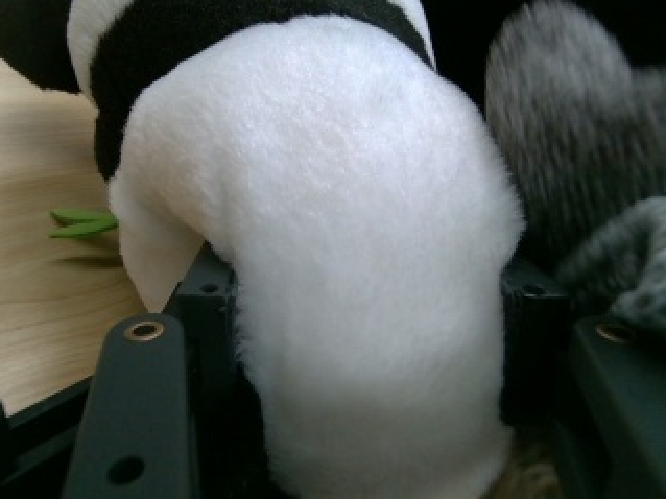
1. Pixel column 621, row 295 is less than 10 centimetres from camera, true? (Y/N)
Y
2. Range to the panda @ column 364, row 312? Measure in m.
0.07 metres
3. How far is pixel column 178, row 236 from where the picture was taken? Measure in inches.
4 inches
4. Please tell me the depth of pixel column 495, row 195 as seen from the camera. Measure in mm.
85 millimetres
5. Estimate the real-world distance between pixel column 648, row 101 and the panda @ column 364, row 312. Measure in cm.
6 centimetres
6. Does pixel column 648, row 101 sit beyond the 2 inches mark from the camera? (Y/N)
Y
